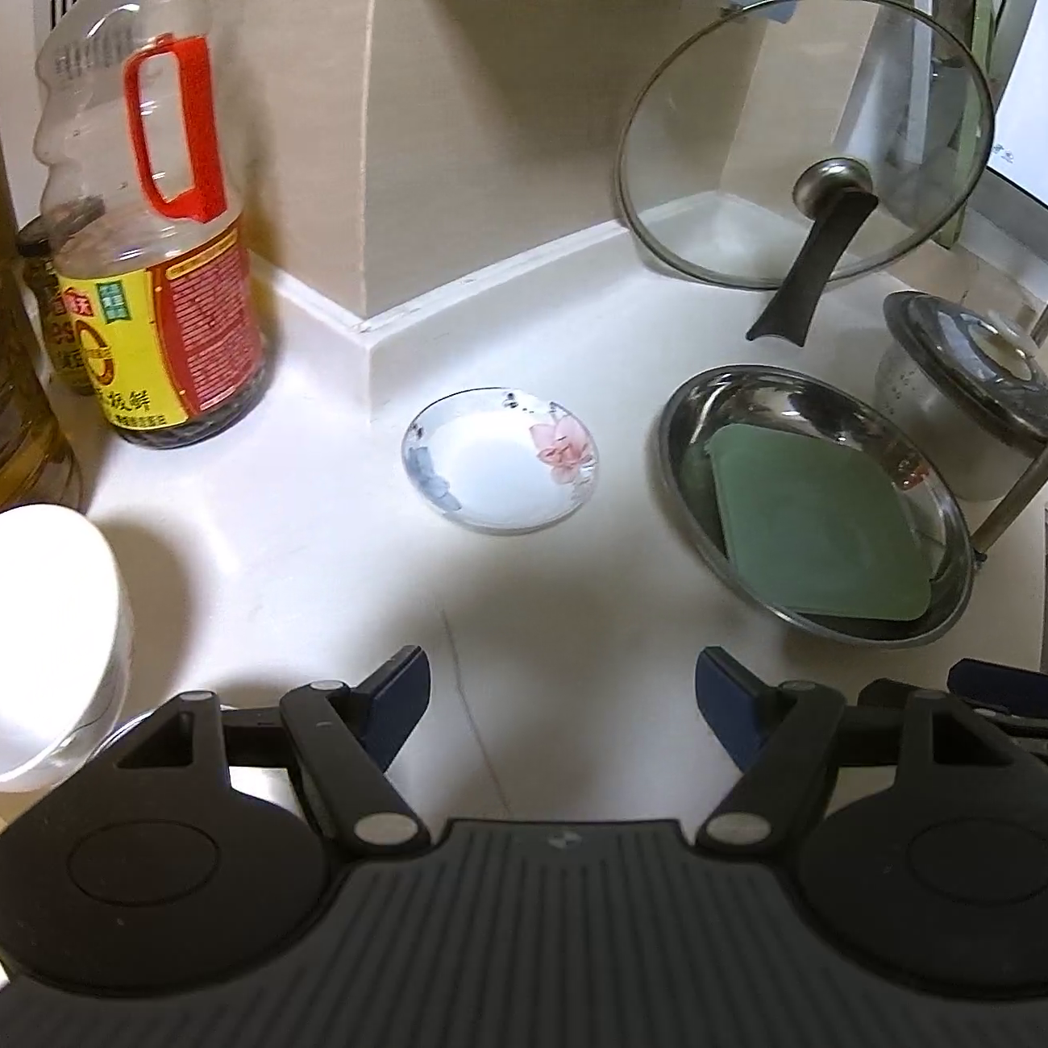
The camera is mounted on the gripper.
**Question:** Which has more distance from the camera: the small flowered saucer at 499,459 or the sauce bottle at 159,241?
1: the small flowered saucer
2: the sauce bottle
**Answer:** 1

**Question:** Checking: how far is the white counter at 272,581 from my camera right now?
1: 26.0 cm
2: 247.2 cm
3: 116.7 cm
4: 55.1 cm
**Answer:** 1

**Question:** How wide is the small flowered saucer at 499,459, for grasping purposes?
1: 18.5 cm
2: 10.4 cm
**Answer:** 2

